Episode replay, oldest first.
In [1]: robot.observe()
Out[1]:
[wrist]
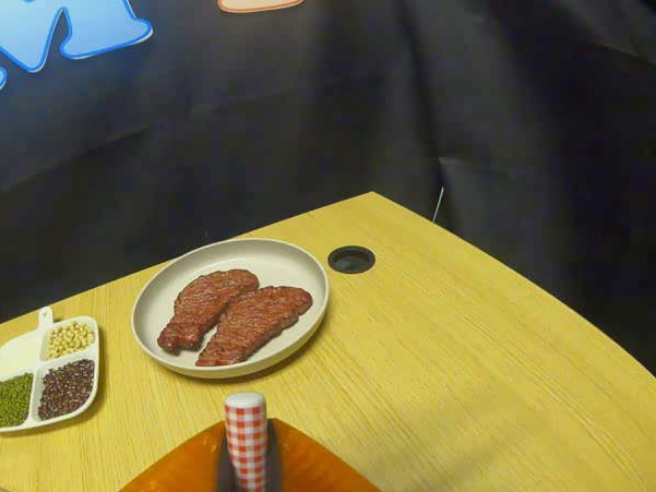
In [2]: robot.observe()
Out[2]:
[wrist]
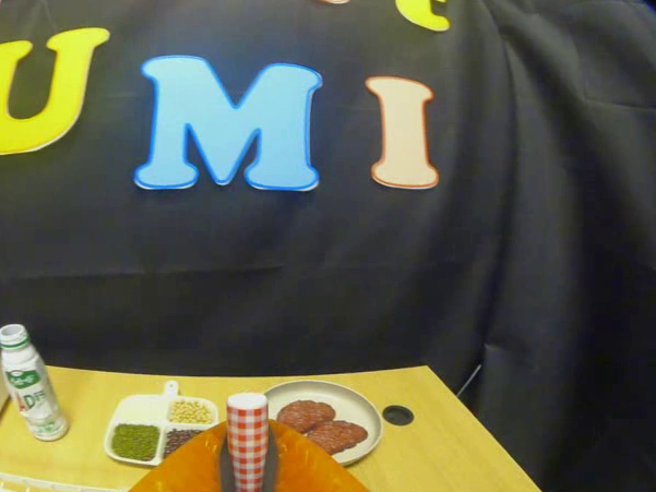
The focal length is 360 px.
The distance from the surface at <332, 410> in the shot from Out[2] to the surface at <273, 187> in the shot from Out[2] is 47.5 cm.
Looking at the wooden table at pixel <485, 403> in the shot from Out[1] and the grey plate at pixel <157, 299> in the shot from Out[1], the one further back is the grey plate.
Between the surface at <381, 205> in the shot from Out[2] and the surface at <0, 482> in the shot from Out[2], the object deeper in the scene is the surface at <381, 205> in the shot from Out[2].
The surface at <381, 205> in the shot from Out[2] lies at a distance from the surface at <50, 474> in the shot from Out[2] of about 80.4 cm.
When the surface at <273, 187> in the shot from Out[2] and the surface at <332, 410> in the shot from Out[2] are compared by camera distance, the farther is the surface at <273, 187> in the shot from Out[2].
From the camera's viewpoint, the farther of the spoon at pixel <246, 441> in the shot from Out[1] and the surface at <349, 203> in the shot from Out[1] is the surface at <349, 203> in the shot from Out[1].
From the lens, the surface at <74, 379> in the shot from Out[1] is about 24.0 cm away.
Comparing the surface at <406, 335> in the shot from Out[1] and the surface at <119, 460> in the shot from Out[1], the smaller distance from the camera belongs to the surface at <119, 460> in the shot from Out[1].
